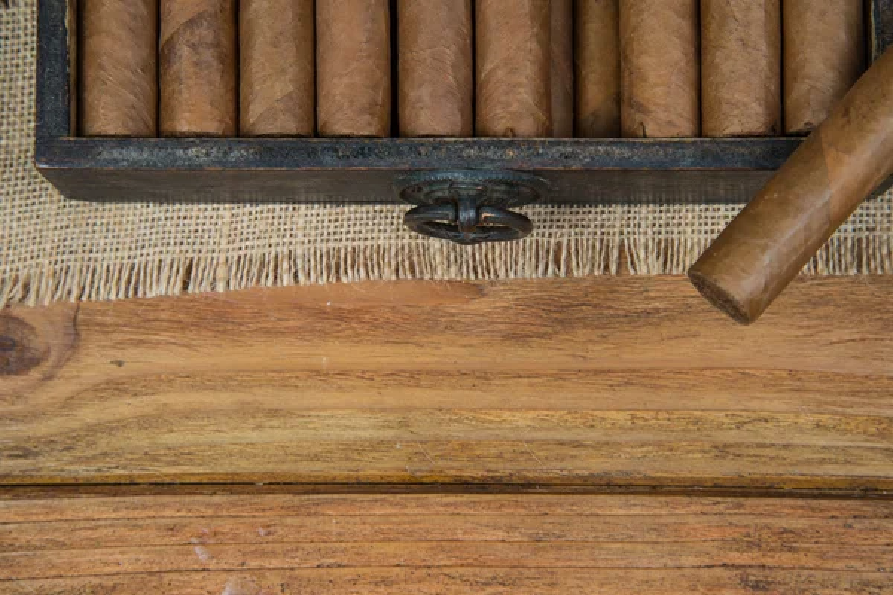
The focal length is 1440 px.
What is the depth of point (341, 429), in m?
0.416
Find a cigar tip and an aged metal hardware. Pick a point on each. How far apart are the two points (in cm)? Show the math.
Cigar tip: at (719, 298), depth ~ 33.5 cm
Aged metal hardware: at (471, 204), depth ~ 36.1 cm
Offset across the image ~ 6.2 cm
Depth offset = 36.1 - 33.5 = 2.6 cm
Straight-line distance = sqrt(offset across the image**2 + depth offset**2) = sqrt(6.2**2 + 2.6**2) = 6.7 cm
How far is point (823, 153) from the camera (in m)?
0.334
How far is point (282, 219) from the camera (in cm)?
41.6
